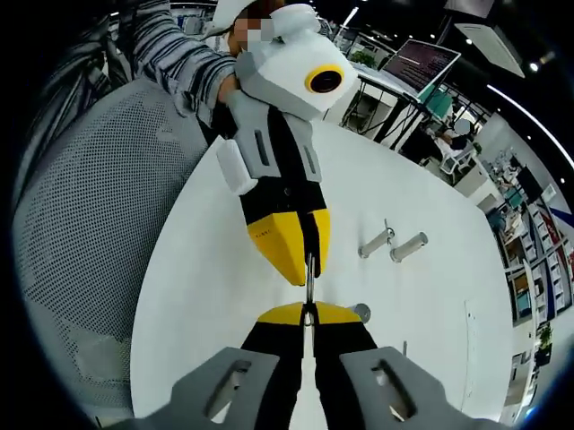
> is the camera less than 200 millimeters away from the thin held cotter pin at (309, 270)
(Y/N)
Y
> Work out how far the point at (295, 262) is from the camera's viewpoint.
111 millimeters
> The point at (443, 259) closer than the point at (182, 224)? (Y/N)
N
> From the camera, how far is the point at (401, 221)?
321 millimeters
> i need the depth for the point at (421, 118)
1437 millimeters
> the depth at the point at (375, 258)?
256 millimeters
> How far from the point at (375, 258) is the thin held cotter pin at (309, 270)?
171 millimeters
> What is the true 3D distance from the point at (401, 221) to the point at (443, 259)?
140 millimeters
